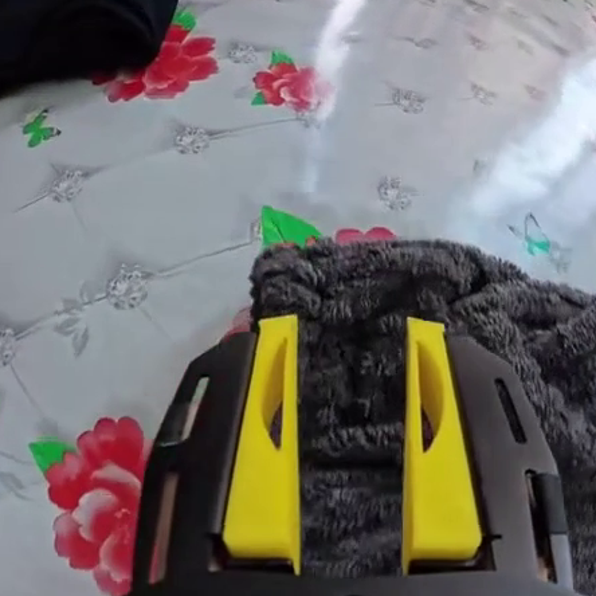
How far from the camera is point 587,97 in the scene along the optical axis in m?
0.428

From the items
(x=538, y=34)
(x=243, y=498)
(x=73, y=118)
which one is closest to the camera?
(x=243, y=498)

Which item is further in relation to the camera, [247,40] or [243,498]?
[247,40]

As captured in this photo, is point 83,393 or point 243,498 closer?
point 243,498

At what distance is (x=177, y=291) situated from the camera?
0.256 metres

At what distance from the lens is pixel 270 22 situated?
1.212 feet

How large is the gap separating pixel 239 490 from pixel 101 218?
26.2 centimetres

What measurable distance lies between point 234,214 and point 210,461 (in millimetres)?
228

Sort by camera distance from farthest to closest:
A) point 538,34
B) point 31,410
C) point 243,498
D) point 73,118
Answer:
1. point 538,34
2. point 73,118
3. point 31,410
4. point 243,498

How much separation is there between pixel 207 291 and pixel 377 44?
1.137ft

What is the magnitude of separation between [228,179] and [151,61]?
0.168 meters

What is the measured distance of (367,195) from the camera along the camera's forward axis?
0.301m

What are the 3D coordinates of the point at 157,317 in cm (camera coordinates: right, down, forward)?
(-9.5, 1.2, 24.9)

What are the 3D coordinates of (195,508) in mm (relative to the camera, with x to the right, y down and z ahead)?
(-22, 40, 66)

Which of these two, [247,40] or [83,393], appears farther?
[247,40]

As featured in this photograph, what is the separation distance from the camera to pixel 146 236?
0.267 m

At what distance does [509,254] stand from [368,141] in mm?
163

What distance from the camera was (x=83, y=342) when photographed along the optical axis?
0.781ft

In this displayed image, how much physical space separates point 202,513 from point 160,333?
0.195m

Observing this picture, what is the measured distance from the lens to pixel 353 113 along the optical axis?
0.332 meters

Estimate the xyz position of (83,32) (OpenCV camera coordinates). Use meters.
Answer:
(-0.200, -0.233, 0.265)

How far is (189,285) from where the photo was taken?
258 millimetres

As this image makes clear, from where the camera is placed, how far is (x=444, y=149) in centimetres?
33.2
